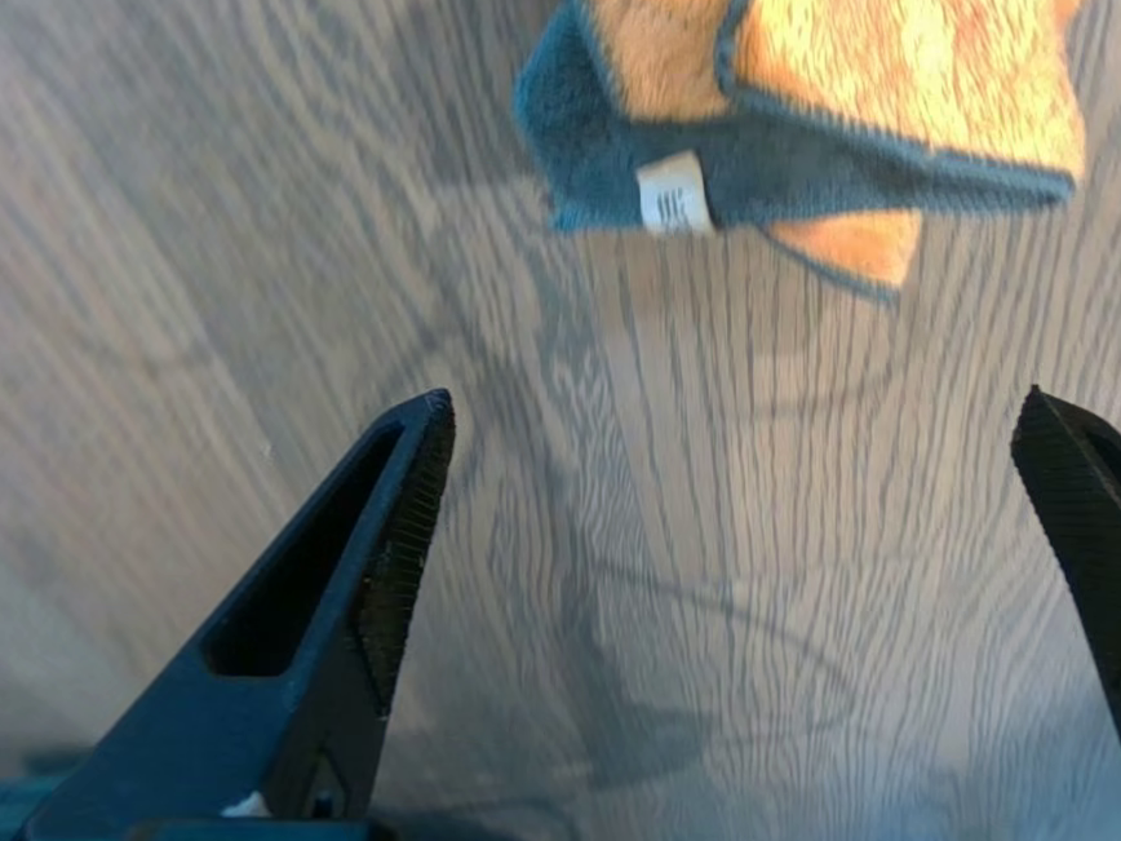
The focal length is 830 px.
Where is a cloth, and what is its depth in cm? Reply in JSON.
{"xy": [869, 109], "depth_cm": 17.2}
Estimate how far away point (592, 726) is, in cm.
43.9
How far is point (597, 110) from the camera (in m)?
0.205
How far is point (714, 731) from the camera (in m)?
0.449
